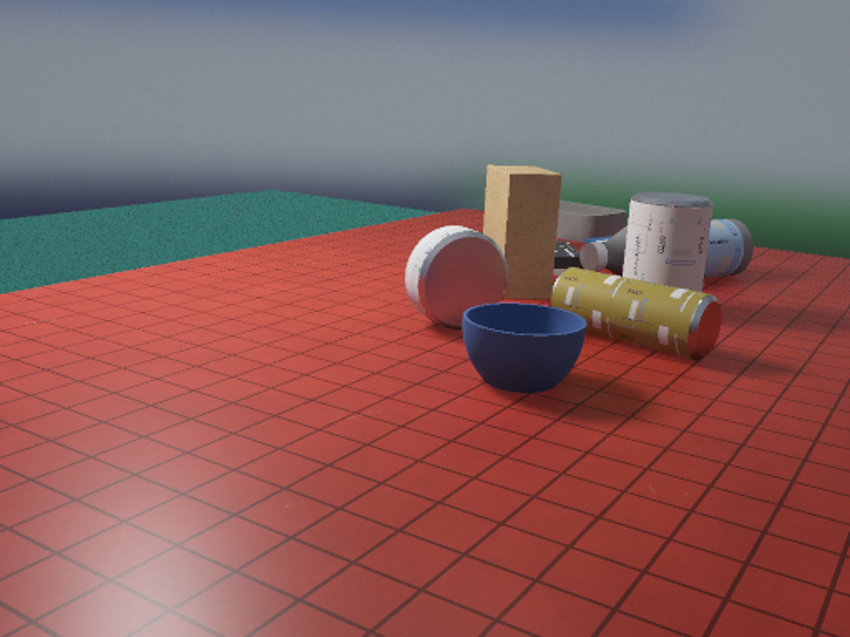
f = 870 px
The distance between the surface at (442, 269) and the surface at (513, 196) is 15 cm.
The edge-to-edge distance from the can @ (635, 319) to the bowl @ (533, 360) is 8 cm.
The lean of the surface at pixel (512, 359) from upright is 13°.
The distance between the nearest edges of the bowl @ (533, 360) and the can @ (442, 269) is 8 cm.
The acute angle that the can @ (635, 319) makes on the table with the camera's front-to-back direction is 49°.
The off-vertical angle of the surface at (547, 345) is 4°.
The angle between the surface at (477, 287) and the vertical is 0°.
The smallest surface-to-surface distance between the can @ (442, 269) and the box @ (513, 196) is 7 cm.
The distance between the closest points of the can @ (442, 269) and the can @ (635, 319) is 4 cm.
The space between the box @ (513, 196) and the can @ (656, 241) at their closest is 7 cm.
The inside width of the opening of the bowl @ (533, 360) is 8 cm.
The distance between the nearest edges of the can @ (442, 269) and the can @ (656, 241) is 14 cm.
